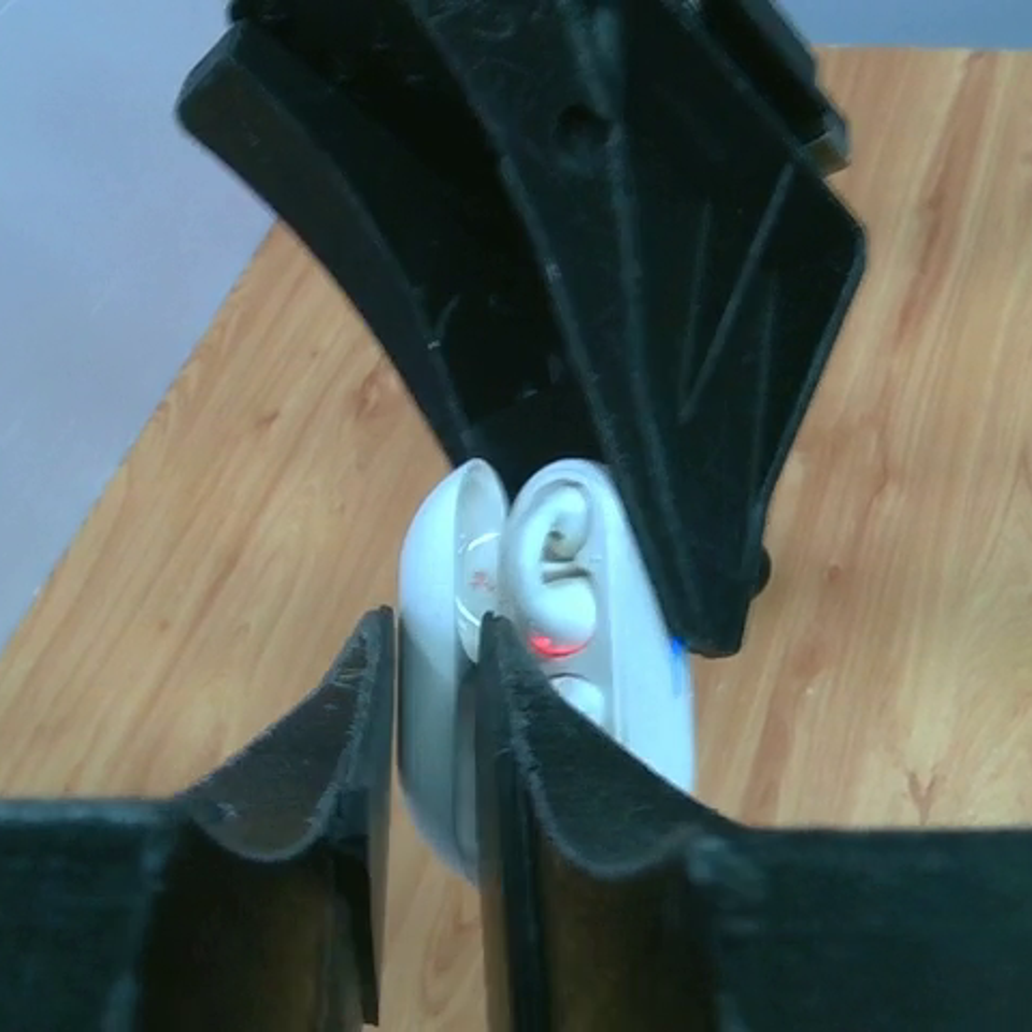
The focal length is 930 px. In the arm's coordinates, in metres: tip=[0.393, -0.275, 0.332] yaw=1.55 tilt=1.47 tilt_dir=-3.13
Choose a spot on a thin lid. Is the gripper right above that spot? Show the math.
Thin lid: at (441, 581)
Going straight down, the gripper lands at: (440, 633)
Error right in the image ≈ 0.004 m
Error up in the image ≈ 0.001 m
Image right, in the arm's axes = (cos(yaw), sin(yaw)) = (cos(1.55), sin(1.55)) = (0.021, 1.000)
Image up, in the arm's axes = (-sin(yaw), cos(yaw)) = (-1.000, 0.021)
Move = error right × image right + error up × image up = 0.004 × (0.021, 1.000) + 0.001 × (-1.000, 0.021) = (-0.001, 0.004) m
Target = tip + move = (0.393, -0.275) + (-0.001, 0.004) = (0.392, -0.271) m
Distance to move = √((-0.001)² + 0.004²) = 0.004 m
Lined up (within 0.02 m)? 0.004 < 0.02, so yes
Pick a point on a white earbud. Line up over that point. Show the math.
White earbud: at (553, 538)
Going straight down, the gripper lands at: (440, 633)
Error right in the image ≈ 0.020 m
Error up in the image ≈ 0.013 m
Image right, in the arm's axes = (cos(yaw), sin(yaw)) = (cos(1.55), sin(1.55)) = (0.021, 1.000)
Image up, in the arm's axes = (-sin(yaw), cos(yaw)) = (-1.000, 0.021)
Move = error right × image right + error up × image up = 0.020 × (0.021, 1.000) + 0.013 × (-1.000, 0.021) = (-0.013, 0.020) m
Target = tip + move = (0.393, -0.275) + (-0.013, 0.020) = (0.380, -0.255) m
Distance to move = √((-0.013)² + 0.020²) = 0.024 m
Lined up already (within 0.02 m)? 0.024 ≥ 0.02, so no
